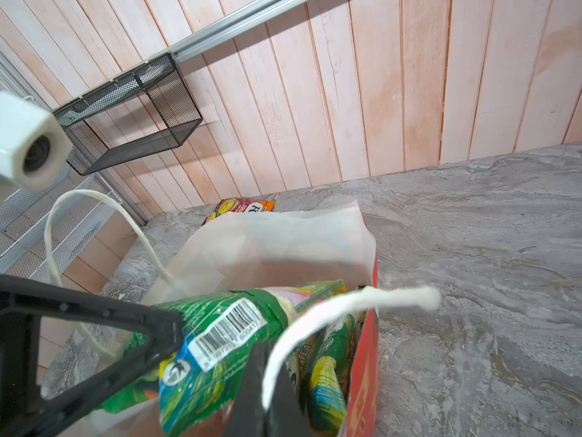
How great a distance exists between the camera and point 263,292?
130mm

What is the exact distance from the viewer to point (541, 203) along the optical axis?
1.440ft

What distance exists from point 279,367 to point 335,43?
1.658ft

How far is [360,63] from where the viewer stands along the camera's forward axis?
1.508ft

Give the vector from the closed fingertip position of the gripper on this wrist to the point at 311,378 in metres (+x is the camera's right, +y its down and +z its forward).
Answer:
(0.021, 0.018, 0.017)

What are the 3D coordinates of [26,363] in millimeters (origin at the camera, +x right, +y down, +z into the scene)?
(-106, 55, 86)

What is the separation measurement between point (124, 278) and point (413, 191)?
758mm

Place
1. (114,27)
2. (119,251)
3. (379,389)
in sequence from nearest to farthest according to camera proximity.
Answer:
(379,389) < (114,27) < (119,251)

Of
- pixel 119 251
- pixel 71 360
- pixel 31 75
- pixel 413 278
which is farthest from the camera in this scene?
pixel 119 251

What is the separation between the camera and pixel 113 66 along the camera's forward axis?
511 millimetres

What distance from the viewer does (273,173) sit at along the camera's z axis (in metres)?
0.643

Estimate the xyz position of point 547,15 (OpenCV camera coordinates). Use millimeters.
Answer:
(366, -274, 395)

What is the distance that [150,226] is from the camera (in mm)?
787

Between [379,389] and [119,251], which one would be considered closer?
[379,389]

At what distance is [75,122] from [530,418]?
31.97 inches

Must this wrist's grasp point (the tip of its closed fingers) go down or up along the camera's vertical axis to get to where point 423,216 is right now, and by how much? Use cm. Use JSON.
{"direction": "up", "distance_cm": 5.2}

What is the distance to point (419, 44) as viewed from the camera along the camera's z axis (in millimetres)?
432

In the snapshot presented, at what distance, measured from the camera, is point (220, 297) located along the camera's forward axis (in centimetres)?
12.4

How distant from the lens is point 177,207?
0.792m

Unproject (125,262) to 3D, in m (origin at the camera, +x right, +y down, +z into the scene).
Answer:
(-0.507, 0.124, 0.694)

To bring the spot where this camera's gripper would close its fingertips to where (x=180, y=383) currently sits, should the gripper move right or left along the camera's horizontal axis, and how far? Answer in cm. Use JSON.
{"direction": "left", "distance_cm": 3.4}

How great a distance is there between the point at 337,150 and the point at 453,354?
403mm

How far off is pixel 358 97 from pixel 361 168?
0.154 meters

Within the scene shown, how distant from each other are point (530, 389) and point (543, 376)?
21mm

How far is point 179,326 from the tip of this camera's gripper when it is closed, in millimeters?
41

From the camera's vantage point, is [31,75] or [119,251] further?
[119,251]

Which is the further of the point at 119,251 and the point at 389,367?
the point at 119,251
